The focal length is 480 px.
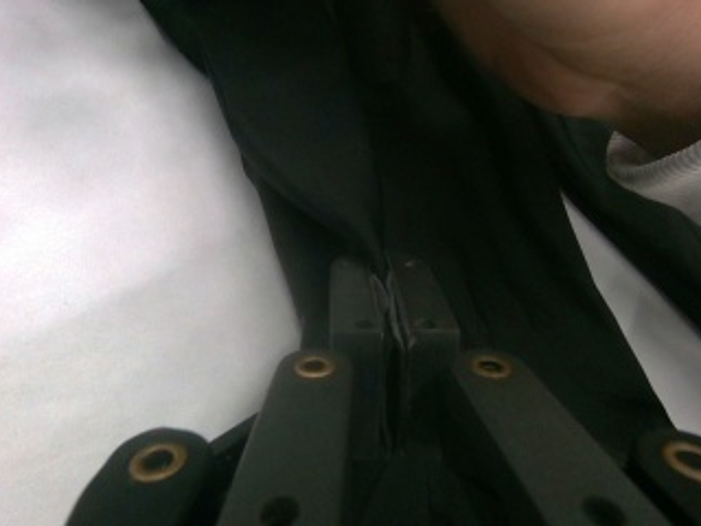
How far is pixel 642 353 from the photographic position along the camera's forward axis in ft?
0.693

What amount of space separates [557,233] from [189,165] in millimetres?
146

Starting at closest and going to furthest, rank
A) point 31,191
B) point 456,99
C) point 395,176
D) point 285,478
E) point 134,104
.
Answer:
point 285,478, point 31,191, point 134,104, point 395,176, point 456,99

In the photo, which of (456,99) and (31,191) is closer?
(31,191)

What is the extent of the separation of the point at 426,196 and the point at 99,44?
115 millimetres

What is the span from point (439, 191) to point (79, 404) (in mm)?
136

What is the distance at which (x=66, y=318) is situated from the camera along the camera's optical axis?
10.1 centimetres

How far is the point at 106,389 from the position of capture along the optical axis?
3.93 inches

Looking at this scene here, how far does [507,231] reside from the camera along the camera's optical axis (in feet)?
0.631

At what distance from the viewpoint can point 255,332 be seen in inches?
4.82

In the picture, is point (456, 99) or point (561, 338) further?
point (456, 99)

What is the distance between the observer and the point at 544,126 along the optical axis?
22.5 centimetres

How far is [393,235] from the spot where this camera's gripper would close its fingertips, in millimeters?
51

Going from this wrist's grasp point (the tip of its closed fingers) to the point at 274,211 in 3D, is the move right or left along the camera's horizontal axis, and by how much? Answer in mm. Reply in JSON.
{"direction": "left", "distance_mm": 24}

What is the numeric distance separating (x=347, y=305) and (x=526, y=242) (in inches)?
5.11

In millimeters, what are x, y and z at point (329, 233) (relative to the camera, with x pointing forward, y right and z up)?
(122, -6, 8)

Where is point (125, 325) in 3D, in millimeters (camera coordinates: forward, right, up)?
(107, -52, -14)

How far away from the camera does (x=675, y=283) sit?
0.239 meters

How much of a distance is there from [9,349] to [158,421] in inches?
1.33

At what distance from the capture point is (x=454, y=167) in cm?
19.1

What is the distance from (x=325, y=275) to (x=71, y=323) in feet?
0.190

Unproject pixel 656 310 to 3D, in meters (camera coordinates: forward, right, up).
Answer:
(0.231, 0.145, -0.022)

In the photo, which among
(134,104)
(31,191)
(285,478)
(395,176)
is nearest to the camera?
(285,478)

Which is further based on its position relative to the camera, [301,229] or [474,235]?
[474,235]

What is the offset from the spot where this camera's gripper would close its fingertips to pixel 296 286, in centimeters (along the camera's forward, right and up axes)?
(0.3, -1.8, 0.2)

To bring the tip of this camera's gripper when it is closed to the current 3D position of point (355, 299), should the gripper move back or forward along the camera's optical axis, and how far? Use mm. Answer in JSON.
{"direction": "back", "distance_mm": 24}

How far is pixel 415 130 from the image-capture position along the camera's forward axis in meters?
0.186
